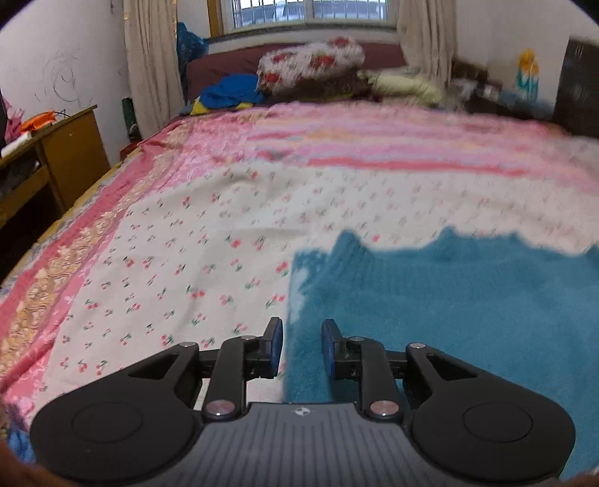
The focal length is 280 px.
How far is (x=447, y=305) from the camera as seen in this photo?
0.20 meters

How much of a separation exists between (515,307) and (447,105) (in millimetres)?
1933

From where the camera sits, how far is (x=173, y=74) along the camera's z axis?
1.52 m

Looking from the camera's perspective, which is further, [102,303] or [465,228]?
[465,228]

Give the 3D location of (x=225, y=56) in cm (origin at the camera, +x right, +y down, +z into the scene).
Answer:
(-55.2, -144.0, 153.6)

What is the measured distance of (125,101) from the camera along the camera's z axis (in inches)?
61.20

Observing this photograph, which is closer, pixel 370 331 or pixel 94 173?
pixel 370 331

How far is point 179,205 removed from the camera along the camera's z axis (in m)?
0.39

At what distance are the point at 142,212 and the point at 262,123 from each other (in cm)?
50.7

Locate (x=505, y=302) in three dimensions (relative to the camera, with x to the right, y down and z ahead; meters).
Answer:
(0.174, 0.036, 0.193)

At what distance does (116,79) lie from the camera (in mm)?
1409

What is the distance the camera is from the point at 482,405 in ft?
0.17

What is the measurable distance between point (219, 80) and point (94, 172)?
111.7 cm

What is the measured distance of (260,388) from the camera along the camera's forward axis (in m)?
0.19

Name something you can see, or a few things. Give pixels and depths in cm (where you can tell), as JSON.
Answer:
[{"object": "cherry-print bedsheet", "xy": [180, 262], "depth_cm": 29.4}, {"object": "wooden desk", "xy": [49, 157]}, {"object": "fuzzy teal knitted sweater", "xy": [468, 300], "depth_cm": 20.1}]

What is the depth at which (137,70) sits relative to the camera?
54.27 inches

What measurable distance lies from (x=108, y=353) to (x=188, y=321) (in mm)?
98
